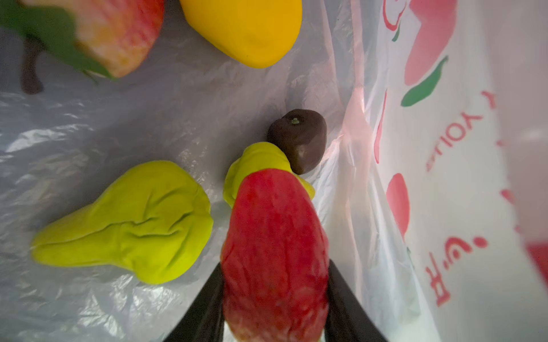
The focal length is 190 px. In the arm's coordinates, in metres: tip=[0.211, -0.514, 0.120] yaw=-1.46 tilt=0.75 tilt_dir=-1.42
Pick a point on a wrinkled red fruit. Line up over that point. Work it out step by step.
Wrinkled red fruit: at (274, 230)
Spot straight below the gripper: (217, 219)
Offset right in the image ~ -0.003 m
Offset up in the image ~ 0.031 m (as if seen from straight overhead; perspective puts the point's pixel below the landing spot)
Image right, in the arm's axes = (cos(yaw), sin(yaw)) = (cos(-1.46), sin(-1.46)) = (0.111, -0.994)
Image up, in the arm's axes = (-sin(yaw), cos(yaw)) = (0.994, 0.111)
Move = offset right * image right + offset up * image up = -0.003 * (0.111, -0.994) + 0.031 * (0.994, 0.111) = (0.030, 0.006) m
Goal = tip + move = (0.211, -0.514) + (0.030, 0.006) = (0.241, -0.508) m
Length of the move = sqrt(0.030**2 + 0.006**2) = 0.031 m
Already lined up (within 0.02 m)? 0.031 >= 0.02, so no
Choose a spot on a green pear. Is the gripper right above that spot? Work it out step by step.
Green pear: at (134, 219)
Spot straight below the gripper: (217, 219)
Offset right in the image ~ -0.043 m
Offset up in the image ~ 0.023 m
Image right, in the arm's axes = (cos(yaw), sin(yaw)) = (cos(-1.46), sin(-1.46)) = (0.111, -0.994)
Image up, in the arm's axes = (-sin(yaw), cos(yaw)) = (0.994, 0.111)
Move = offset right * image right + offset up * image up = -0.043 * (0.111, -0.994) + 0.023 * (0.994, 0.111) = (0.018, 0.045) m
Goal = tip + move = (0.211, -0.514) + (0.018, 0.045) = (0.229, -0.469) m
Length of the move = sqrt(0.018**2 + 0.045**2) = 0.048 m
Lined up (within 0.02 m)? 0.048 >= 0.02, so no
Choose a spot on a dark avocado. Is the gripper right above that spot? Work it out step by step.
Dark avocado: at (300, 139)
Spot straight below the gripper: (217, 219)
Offset right in the image ~ 0.083 m
Offset up in the image ~ 0.035 m
Image right, in the arm's axes = (cos(yaw), sin(yaw)) = (cos(-1.46), sin(-1.46)) = (0.111, -0.994)
Image up, in the arm's axes = (-sin(yaw), cos(yaw)) = (0.994, 0.111)
Move = offset right * image right + offset up * image up = 0.083 * (0.111, -0.994) + 0.035 * (0.994, 0.111) = (0.044, -0.079) m
Goal = tip + move = (0.211, -0.514) + (0.044, -0.079) = (0.255, -0.593) m
Length of the move = sqrt(0.044**2 + (-0.079)**2) = 0.090 m
Lined up (within 0.02 m)? 0.090 >= 0.02, so no
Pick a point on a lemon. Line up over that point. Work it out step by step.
Lemon: at (246, 30)
Spot straight below the gripper: (217, 219)
Offset right in the image ~ 0.032 m
Offset up in the image ~ 0.105 m
Image right, in the arm's axes = (cos(yaw), sin(yaw)) = (cos(-1.46), sin(-1.46)) = (0.111, -0.994)
Image up, in the arm's axes = (-sin(yaw), cos(yaw)) = (0.994, 0.111)
Move = offset right * image right + offset up * image up = 0.032 * (0.111, -0.994) + 0.105 * (0.994, 0.111) = (0.108, -0.020) m
Goal = tip + move = (0.211, -0.514) + (0.108, -0.020) = (0.319, -0.534) m
Length of the move = sqrt(0.108**2 + (-0.020)**2) = 0.110 m
Already lined up (within 0.02 m)? 0.110 >= 0.02, so no
